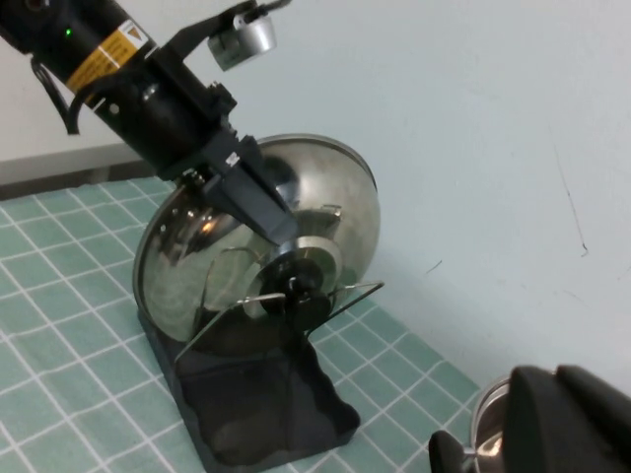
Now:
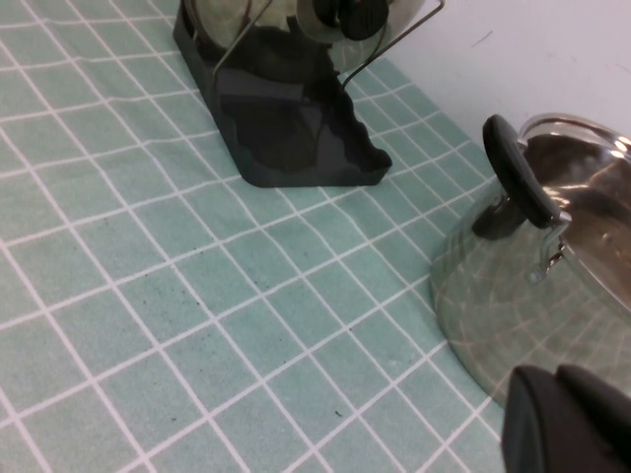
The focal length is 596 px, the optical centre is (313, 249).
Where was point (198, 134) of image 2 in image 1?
[162, 431]
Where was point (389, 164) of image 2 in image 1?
[358, 423]
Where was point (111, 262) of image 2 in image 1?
out of view
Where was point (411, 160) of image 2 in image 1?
[383, 398]
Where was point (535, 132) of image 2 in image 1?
[493, 398]
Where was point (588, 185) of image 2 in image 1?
hidden
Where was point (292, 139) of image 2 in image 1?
[258, 410]
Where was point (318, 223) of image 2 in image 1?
out of view
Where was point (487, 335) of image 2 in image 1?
out of view
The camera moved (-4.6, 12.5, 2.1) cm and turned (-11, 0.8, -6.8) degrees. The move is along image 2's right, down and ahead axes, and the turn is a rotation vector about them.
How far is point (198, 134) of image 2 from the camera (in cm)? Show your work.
Match in image 1: (162, 431)
Lens distortion: small
With the camera's turn undone = (162, 431) rotated by (11, -0.8, 6.8) degrees = (145, 293)
Parallax in y = 293 - 134 = 159 px
Pixels from centre = 293 - 249 = 44 px
Depth = (focal length * move down - pixels from centre * move ahead) / parallax = (596 * 12.5 - 44 * 2.1) / 159 = (7450 - 92.4) / 159 = 7357.6 / 159 = 46.3 cm
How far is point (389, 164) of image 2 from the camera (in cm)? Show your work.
Match in image 1: (358, 423)
Lens distortion: small
With the camera's turn undone = (358, 423) rotated by (11, -0.8, 6.8) degrees = (335, 308)
Parallax in y = 308 - 164 = 144 px
Pixels from centre = 308 - 249 = 59 px
Depth = (focal length * move down - pixels from centre * move ahead) / parallax = (596 * 12.5 - 59 * 2.1) / 144 = (7450 - 123.9) / 144 = 7326.1 / 144 = 50.9 cm
